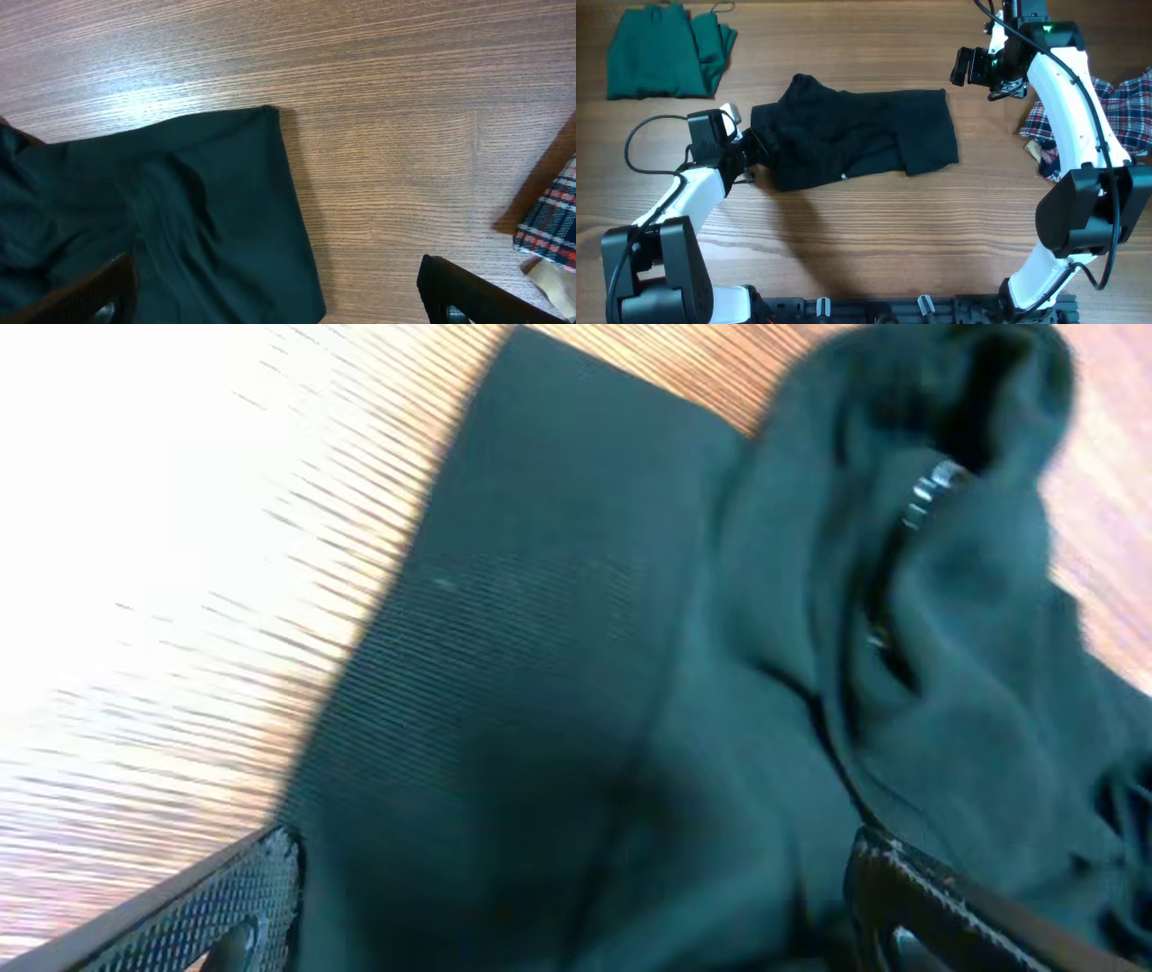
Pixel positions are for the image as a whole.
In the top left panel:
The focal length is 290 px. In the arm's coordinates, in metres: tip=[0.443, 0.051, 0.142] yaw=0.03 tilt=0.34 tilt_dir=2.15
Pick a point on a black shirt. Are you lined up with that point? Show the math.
Black shirt: pixel (199, 207)
Where the gripper would land: (319, 178)
Gap right in the image ~ -0.104 m
Gap up in the image ~ -0.030 m
Image right, in the arm's axes = (cos(yaw), sin(yaw)) = (cos(0.03), sin(0.03)) = (1.000, 0.030)
Image up, in the arm's axes = (-sin(yaw), cos(yaw)) = (-0.030, 1.000)
Move = gap right * image right + gap up * image up = -0.104 * (1.000, 0.030) + (-0.030) * (-0.030, 1.000) = (-0.103, -0.033) m
Target = tip + move = (0.443, 0.051) + (-0.103, -0.033) = (0.340, 0.018) m
Length of the move = sqrt((-0.103)**2 + (-0.033)**2) = 0.108 m
Lined up (within 0.02 m)? 0.108 >= 0.02, so no
